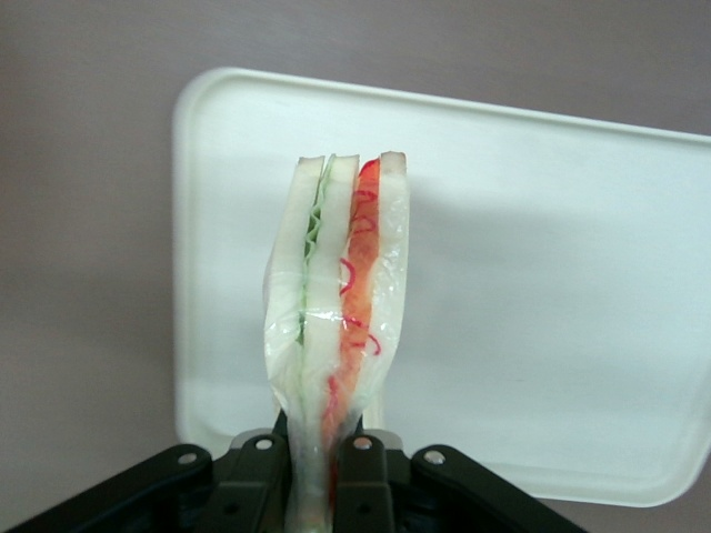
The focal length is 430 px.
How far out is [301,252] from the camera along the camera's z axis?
0.501 feet

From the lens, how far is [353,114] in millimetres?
244

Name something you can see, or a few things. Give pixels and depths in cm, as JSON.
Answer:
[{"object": "tray", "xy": [578, 279], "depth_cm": 27.5}, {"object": "sandwich", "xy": [340, 334], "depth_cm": 13.9}]

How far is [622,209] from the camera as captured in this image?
0.856 ft

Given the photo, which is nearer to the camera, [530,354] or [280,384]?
[280,384]

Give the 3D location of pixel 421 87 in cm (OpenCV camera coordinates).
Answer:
(3.5, -10.3, 24.0)

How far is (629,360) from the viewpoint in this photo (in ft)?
0.966

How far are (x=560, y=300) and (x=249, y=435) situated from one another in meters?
0.228

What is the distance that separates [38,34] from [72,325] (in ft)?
0.573

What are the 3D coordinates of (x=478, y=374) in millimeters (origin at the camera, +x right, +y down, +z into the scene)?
(83, 71, 298)

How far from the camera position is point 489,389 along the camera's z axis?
0.992ft

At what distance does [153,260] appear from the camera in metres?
0.273

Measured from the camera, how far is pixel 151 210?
0.862 ft

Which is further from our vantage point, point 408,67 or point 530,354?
point 530,354

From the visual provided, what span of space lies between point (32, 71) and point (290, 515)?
26.9 centimetres

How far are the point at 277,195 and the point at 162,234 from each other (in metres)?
0.077

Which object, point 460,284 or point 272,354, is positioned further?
point 460,284

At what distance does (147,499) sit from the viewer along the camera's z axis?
9.5 centimetres
